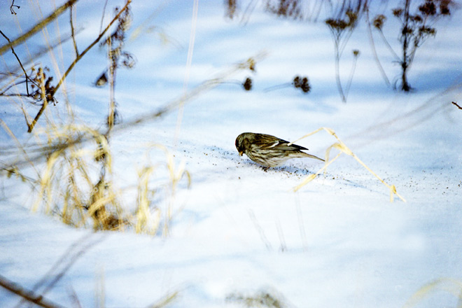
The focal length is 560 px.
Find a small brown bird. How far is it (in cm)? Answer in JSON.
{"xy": [269, 149], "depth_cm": 76.6}
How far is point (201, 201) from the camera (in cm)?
56.0
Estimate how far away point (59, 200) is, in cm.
55.6
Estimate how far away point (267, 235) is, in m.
0.50
